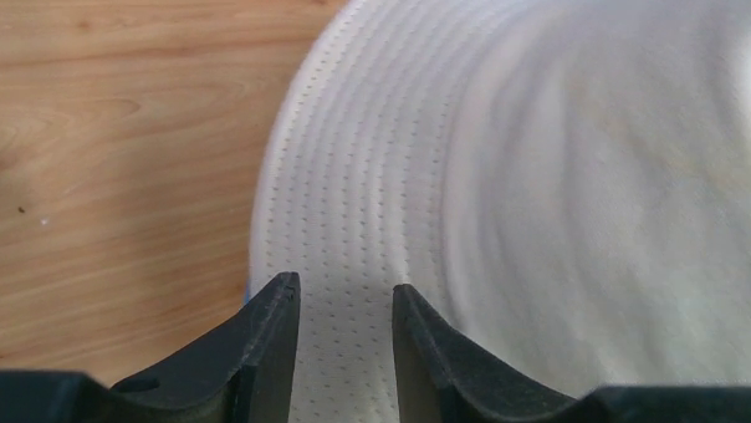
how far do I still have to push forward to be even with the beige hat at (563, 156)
1.6 cm
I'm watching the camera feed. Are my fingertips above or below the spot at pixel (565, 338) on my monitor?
above
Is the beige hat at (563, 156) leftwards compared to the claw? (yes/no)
no
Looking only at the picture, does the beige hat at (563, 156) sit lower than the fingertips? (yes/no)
no
